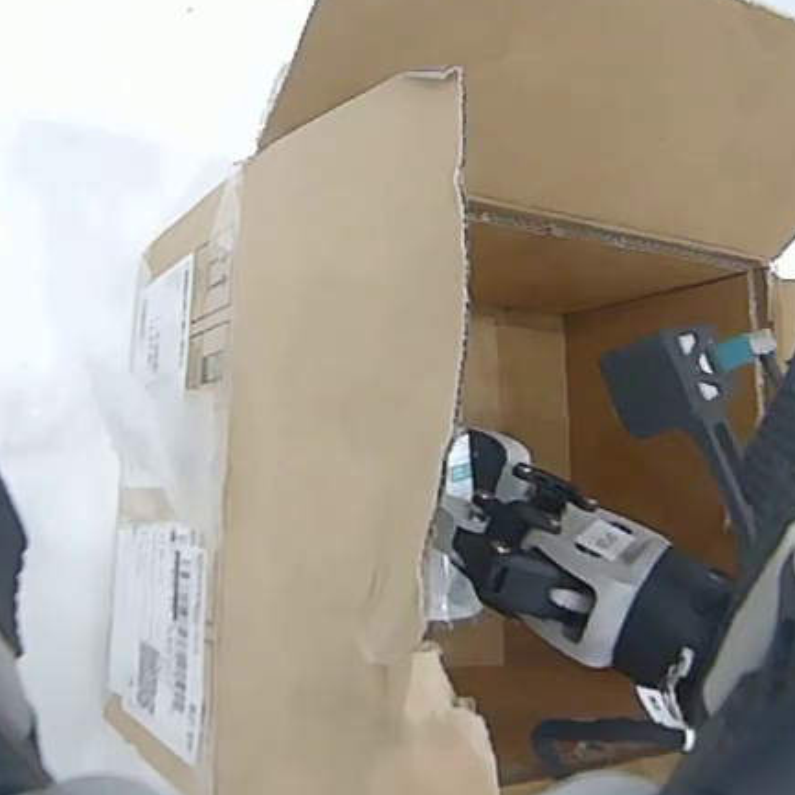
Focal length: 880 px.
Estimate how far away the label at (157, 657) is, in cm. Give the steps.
Real size: about 8.2 cm
Opposite edges: (156, 736), (160, 521)
Size in pixels = sqrt((160 - 156)^2 + (736 - 521)^2) = 215 px
Depth = focal length * real size / size in pixels = 880 * 8.2 / 215 = 33.6 cm
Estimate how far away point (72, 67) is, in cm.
47.6
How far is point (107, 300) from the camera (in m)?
0.462
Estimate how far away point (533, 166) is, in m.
0.382
